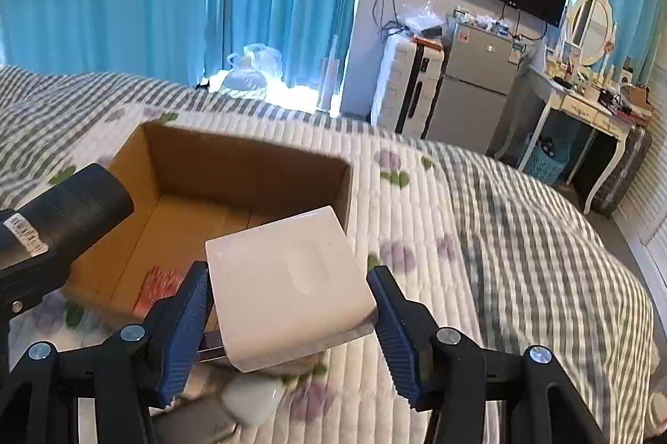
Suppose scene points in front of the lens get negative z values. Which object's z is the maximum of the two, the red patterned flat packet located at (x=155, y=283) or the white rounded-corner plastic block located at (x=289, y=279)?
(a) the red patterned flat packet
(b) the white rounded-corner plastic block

b

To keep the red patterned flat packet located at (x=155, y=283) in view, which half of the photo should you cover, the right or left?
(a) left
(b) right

b

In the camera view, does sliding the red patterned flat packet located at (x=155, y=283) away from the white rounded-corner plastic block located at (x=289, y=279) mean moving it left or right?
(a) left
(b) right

a

